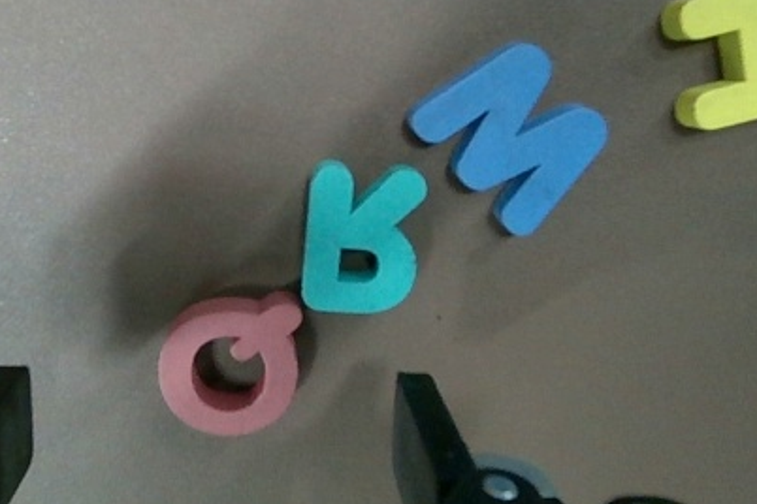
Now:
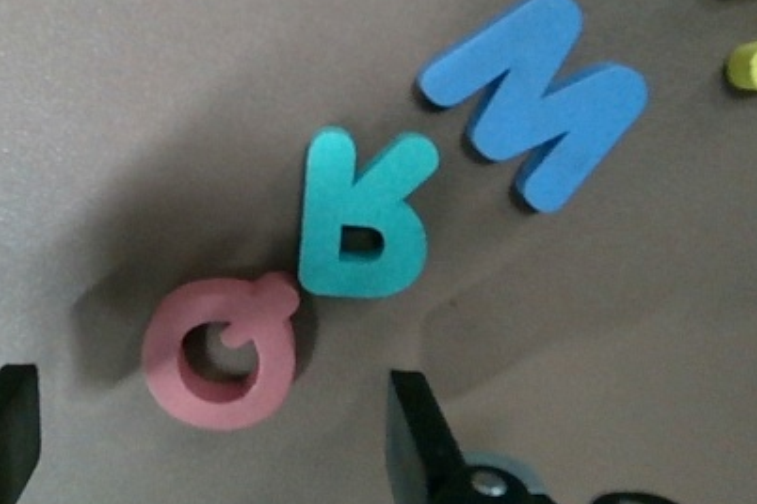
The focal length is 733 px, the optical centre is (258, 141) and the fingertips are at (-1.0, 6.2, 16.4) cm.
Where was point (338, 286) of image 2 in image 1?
[336, 303]
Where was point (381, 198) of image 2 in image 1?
[375, 224]
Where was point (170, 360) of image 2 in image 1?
[183, 372]
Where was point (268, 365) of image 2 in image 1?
[273, 376]
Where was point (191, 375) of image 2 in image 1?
[202, 385]
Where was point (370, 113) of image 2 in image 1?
[365, 148]
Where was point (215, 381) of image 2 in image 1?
[224, 391]
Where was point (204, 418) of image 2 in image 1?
[213, 425]
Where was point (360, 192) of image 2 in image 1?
[357, 219]
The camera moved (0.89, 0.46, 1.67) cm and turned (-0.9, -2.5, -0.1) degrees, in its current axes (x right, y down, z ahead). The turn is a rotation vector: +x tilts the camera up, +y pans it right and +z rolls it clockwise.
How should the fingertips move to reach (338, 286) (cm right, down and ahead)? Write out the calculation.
In image 1: (336, 303)
Lens distortion: small
With the camera's turn undone = (336, 303) rotated by (0.9, 2.5, 0.1) degrees = (368, 292)
Shift in x = 368 - 338 = 30 px
Pixels from centre = 368 - 258 = 110 px
Depth = (focal length * move right - pixels from centre * move ahead) / shift = (733 * 0.89 - 110 * 1.67) / 30 = (652.37 - 183.7) / 30 = 468.67 / 30 = 15.6 cm
Right of the camera = (x - centre x) * depth / focal length = (338 - 258) * 15.6 / 733 = 1.7 cm
Down from the camera = (y - centre y) * depth / focal length = (286 - 141) * 15.6 / 733 = 3.1 cm
From the fingertips = (right, down, depth) - fingertips = (1.7, 3.1, 15.6) - (-1.0, 6.2, 16.4) = (2.7, -3.1, -0.8) cm
If I closed now, would that point be between the fingertips? no
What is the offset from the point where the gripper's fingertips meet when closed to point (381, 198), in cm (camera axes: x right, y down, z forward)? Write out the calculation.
In image 1: (375, 224)
Lens distortion: small
With the camera's turn undone = (375, 224) rotated by (0.9, 2.5, 0.1) degrees = (408, 213)
Shift in x = 408 - 381 = 27 px
Pixels from centre = 408 - 258 = 150 px
Depth = (focal length * move right - pixels from centre * move ahead) / shift = (733 * 0.89 - 150 * 1.67) / 27 = (652.37 - 250.5) / 27 = 401.87 / 27 = 14.9 cm
Right of the camera = (x - centre x) * depth / focal length = (381 - 258) * 14.9 / 733 = 2.5 cm
Down from the camera = (y - centre y) * depth / focal length = (198 - 141) * 14.9 / 733 = 1.2 cm
From the fingertips = (right, down, depth) - fingertips = (2.5, 1.2, 14.9) - (-1.0, 6.2, 16.4) = (3.5, -5.0, -1.5) cm
If I closed now, would that point be between the fingertips? no
